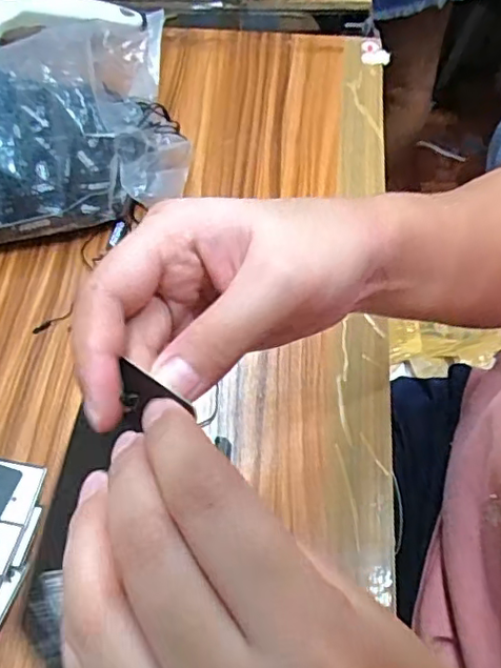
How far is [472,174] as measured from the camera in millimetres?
1833

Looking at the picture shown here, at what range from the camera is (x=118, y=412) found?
16.6 cm

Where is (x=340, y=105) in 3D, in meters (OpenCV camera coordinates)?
(0.073, -0.189, 0.527)

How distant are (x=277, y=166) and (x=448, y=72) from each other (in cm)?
172.3

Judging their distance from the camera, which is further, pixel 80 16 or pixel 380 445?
pixel 80 16

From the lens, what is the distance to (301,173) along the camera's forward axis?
490mm

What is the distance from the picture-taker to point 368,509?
1.132ft

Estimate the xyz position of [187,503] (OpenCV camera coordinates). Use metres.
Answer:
(-0.013, 0.035, 0.122)

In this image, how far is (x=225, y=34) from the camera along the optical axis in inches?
22.19

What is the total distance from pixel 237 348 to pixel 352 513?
196 mm

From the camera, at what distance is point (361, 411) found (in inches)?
14.77

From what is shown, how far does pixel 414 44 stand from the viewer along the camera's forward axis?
1.136 m

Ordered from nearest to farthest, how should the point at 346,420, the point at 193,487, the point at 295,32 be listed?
the point at 193,487 < the point at 346,420 < the point at 295,32

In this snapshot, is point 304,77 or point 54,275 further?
point 304,77

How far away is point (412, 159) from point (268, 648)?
1.804 meters

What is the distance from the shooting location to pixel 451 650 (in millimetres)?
382

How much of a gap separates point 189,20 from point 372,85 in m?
0.186

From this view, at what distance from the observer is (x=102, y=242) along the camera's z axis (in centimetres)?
43.5

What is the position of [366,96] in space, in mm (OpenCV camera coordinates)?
(94, -196, 528)

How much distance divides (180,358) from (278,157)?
0.348m

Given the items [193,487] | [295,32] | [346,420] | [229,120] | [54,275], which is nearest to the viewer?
[193,487]

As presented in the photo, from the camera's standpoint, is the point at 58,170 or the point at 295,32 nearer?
the point at 58,170

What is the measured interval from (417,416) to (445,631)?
14.5 cm
